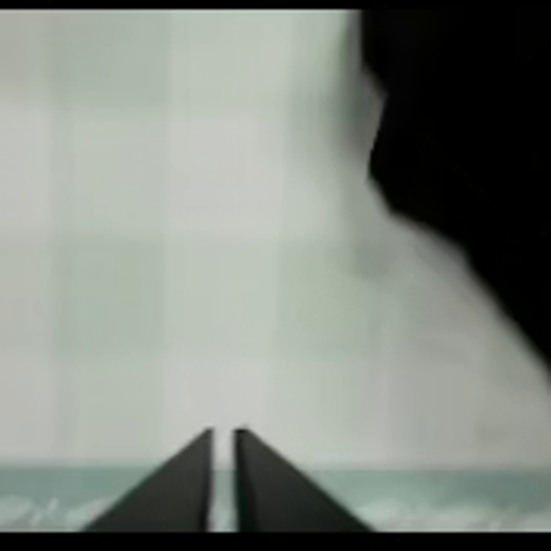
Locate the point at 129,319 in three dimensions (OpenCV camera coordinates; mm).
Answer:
(-54, 16, 261)

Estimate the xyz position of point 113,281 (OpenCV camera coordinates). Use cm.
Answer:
(-5.9, 0.2, 25.7)

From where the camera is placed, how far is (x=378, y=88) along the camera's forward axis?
25.8 cm

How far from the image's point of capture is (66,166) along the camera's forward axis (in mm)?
247

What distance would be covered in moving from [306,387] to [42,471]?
0.352 ft

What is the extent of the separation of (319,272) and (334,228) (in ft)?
0.056

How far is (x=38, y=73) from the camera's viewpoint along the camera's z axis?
0.240m

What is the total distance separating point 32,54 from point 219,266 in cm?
9.6

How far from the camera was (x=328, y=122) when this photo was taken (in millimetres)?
256

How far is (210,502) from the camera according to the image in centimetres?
15.9

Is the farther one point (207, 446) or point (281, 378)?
point (281, 378)

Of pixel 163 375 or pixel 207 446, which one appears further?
pixel 163 375

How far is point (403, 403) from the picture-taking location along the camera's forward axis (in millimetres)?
281

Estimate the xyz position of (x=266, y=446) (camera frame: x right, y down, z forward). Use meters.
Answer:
(-0.002, 0.043, 0.176)

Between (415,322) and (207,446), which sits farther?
(415,322)

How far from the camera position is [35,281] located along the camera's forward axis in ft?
0.832

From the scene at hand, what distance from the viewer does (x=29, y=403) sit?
0.261m

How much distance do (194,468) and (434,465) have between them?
0.508ft

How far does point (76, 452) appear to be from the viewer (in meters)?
0.267

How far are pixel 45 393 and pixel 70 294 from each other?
40 mm

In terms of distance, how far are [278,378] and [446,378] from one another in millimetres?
66
